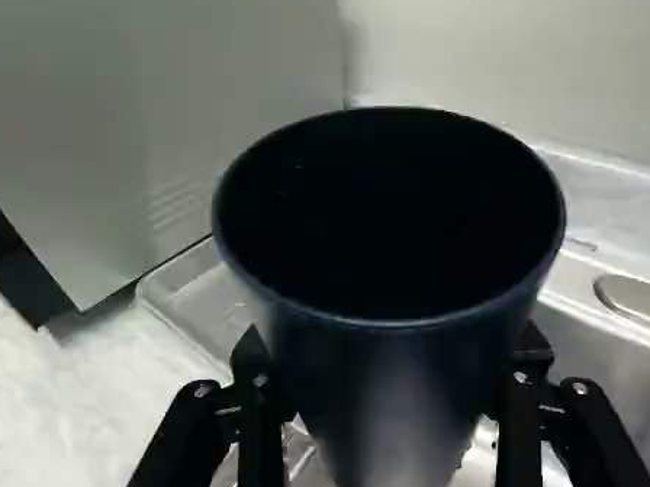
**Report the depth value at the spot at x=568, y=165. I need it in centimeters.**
Depth: 33.8 cm.

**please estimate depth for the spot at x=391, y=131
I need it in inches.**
Close to 4.6 in.

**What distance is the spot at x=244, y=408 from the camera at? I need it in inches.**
It's 4.8 in away.

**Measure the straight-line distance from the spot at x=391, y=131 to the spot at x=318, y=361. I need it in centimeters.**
Roughly 8.1 cm in a straight line.

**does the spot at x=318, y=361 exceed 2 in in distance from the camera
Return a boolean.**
True

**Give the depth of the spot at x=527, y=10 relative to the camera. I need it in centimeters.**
I'd say 31.1 cm.

